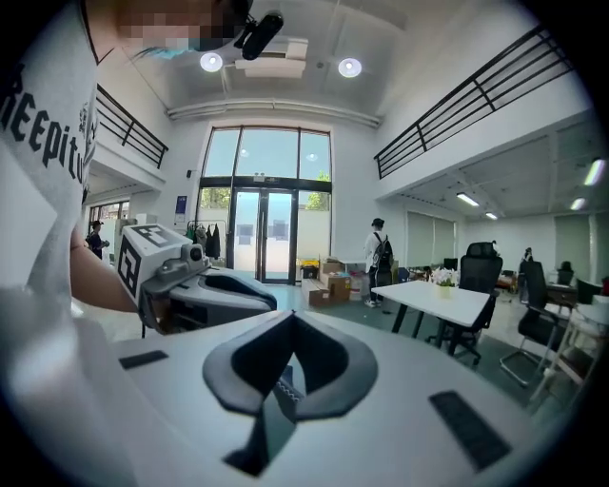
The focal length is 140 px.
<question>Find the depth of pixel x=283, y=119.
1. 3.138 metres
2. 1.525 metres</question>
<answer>1</answer>
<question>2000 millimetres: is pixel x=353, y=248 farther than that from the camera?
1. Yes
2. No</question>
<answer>1</answer>
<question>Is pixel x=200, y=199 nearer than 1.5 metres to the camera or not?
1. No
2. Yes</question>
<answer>1</answer>
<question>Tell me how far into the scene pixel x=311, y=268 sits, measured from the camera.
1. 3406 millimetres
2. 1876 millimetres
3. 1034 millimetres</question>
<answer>1</answer>
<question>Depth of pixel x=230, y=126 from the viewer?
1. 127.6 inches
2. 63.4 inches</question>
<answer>1</answer>
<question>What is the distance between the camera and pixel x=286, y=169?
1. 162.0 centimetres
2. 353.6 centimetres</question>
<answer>2</answer>
